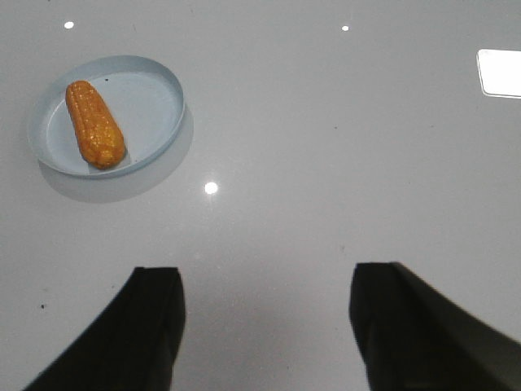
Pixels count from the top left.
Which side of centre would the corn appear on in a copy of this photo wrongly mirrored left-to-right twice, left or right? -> left
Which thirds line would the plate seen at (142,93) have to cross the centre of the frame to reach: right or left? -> right
